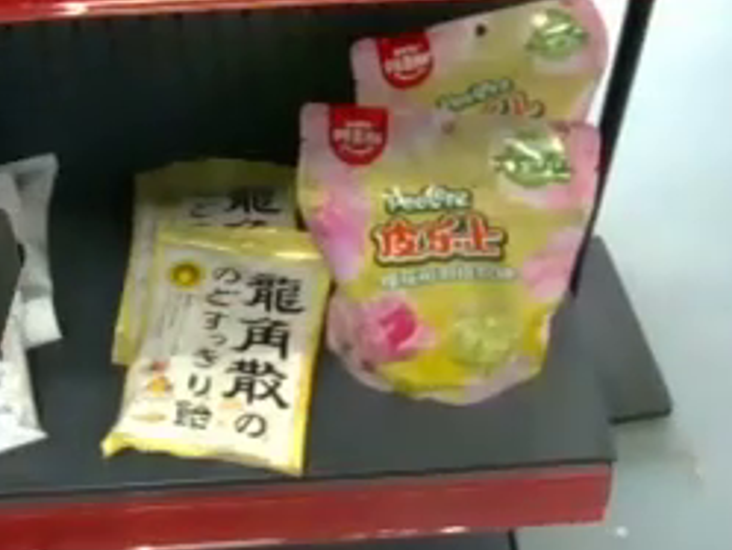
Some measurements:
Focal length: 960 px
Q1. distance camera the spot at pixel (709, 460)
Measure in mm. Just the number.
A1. 1232

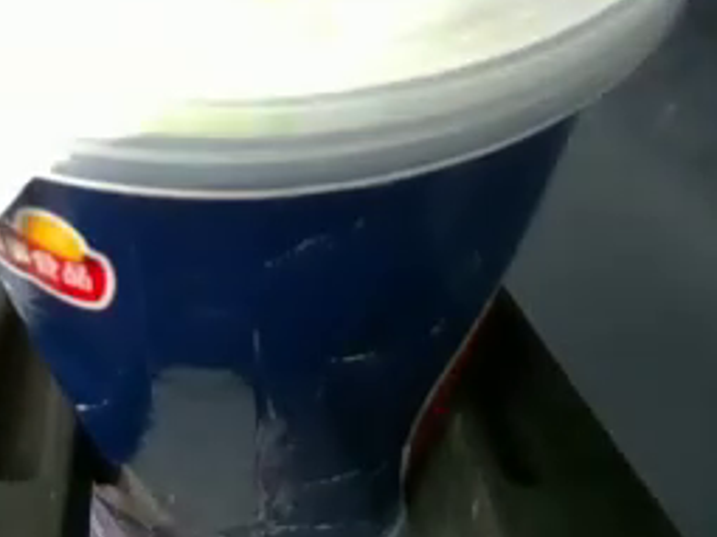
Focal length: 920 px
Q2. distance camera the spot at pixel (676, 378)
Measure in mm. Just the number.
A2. 337

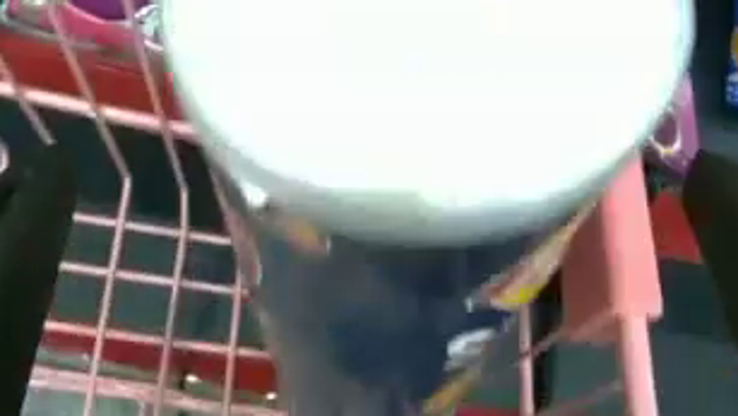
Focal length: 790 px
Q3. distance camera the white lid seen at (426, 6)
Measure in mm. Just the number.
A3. 107

